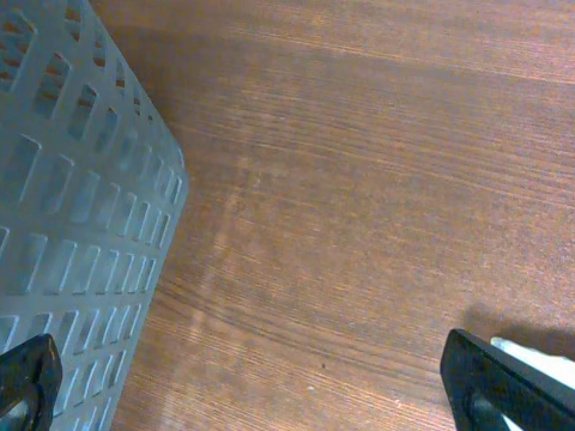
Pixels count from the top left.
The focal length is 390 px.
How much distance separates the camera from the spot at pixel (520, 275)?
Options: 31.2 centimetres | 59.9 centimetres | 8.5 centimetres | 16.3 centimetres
31.2 centimetres
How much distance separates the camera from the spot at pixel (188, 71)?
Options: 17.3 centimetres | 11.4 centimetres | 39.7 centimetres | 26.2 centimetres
39.7 centimetres
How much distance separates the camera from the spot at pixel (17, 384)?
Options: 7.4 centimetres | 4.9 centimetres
7.4 centimetres
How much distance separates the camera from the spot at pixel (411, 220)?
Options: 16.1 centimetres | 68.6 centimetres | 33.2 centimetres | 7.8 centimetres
33.2 centimetres
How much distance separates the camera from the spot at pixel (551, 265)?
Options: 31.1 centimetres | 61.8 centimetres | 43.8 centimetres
31.1 centimetres
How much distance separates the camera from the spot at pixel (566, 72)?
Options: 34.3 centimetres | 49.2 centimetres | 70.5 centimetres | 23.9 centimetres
34.3 centimetres
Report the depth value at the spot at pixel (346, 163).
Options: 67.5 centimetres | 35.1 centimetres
35.1 centimetres
